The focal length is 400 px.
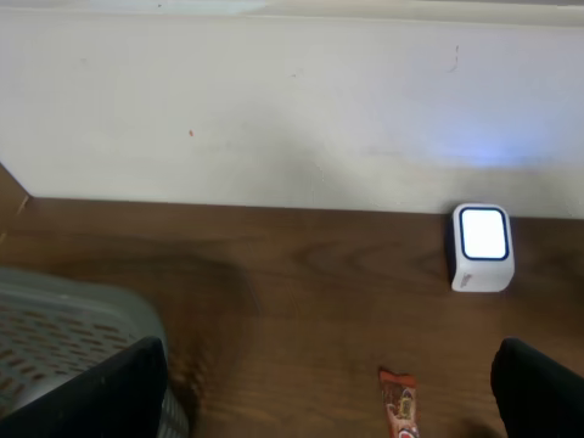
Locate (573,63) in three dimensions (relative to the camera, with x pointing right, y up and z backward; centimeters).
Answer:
(34.0, 18.8, -44.5)

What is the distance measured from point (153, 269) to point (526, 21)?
0.628 metres

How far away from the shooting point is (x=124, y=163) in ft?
2.241

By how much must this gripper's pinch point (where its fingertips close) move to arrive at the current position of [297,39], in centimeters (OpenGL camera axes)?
(0.0, 24.6, -37.2)

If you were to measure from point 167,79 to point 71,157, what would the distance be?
26.4cm

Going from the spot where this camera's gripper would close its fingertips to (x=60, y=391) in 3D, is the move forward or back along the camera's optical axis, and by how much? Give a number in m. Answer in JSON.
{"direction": "back", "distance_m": 0.025}

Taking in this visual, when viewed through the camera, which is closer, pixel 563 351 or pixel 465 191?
pixel 563 351

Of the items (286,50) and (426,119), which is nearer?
(286,50)

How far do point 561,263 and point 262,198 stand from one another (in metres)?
0.530

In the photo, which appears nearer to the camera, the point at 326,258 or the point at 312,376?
the point at 312,376

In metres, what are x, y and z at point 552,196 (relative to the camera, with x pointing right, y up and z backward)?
(0.449, 0.039, -0.640)

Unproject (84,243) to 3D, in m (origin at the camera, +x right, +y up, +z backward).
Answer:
(-0.360, -0.043, -0.719)

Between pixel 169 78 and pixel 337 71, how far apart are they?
222mm

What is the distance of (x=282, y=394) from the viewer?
0.542 metres

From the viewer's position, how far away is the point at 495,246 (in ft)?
1.880

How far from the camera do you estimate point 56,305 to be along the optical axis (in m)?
0.340

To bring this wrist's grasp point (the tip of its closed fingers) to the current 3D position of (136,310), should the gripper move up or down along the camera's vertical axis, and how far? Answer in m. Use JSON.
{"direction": "down", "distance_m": 0.040}

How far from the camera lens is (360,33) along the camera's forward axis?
45.0cm

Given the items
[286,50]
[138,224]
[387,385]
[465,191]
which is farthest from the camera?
[138,224]

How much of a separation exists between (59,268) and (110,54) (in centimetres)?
37.7

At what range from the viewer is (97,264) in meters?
0.692

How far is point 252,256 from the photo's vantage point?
2.224 feet

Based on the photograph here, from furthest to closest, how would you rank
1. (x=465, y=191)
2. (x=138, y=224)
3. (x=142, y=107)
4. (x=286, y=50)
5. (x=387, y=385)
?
(x=138, y=224) > (x=465, y=191) > (x=142, y=107) > (x=387, y=385) > (x=286, y=50)

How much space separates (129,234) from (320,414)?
0.447 metres

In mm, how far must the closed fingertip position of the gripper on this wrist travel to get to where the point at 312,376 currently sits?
496

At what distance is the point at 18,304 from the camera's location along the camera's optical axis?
35.7 cm

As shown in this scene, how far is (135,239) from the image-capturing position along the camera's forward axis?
0.717m
